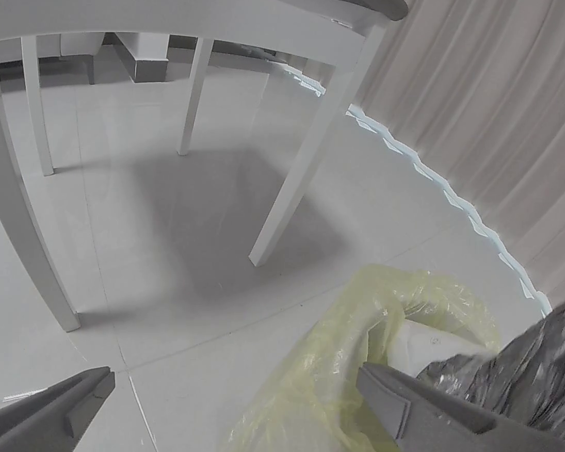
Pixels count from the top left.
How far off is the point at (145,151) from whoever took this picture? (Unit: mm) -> 606 millimeters
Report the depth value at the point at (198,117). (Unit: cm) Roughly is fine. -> 83 centimeters
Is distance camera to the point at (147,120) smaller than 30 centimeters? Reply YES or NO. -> NO
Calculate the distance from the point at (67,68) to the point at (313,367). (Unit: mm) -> 1389 millimeters
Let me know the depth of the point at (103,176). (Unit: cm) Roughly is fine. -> 50 centimeters
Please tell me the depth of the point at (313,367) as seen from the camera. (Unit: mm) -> 146 millimeters
